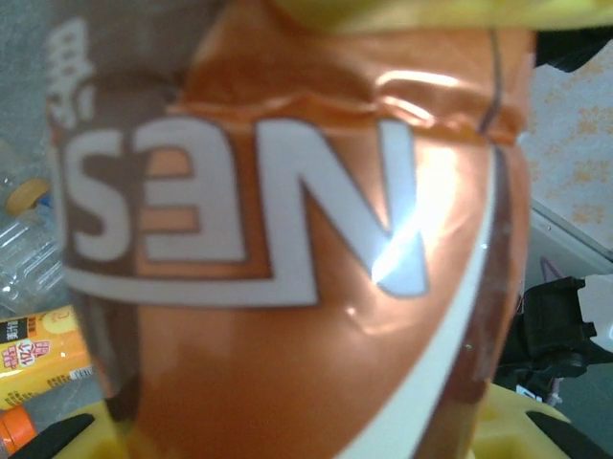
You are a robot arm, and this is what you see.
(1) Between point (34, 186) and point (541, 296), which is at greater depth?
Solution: point (541, 296)
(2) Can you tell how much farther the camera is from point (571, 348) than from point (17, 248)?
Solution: around 74 millimetres
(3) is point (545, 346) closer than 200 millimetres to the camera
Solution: no
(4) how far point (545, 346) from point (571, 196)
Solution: around 350 millimetres
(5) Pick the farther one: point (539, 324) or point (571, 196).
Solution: point (571, 196)
